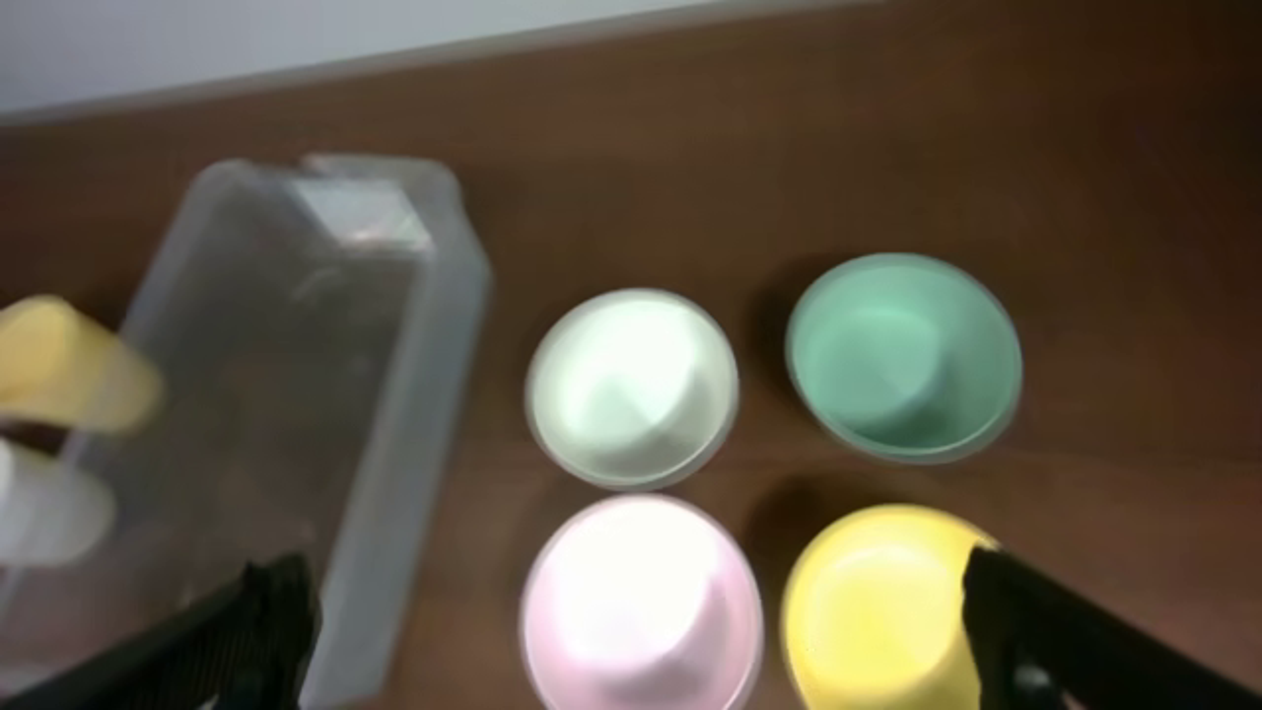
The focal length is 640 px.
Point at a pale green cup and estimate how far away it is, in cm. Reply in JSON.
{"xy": [904, 348], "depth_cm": 40.3}
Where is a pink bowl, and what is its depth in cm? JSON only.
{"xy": [641, 608], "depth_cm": 36.4}
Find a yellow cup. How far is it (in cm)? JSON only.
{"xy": [878, 653], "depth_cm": 33.5}
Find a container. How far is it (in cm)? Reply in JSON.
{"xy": [304, 316], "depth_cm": 49.7}
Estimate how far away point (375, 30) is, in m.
0.571
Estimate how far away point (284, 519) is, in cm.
42.5
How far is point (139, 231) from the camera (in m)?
0.575
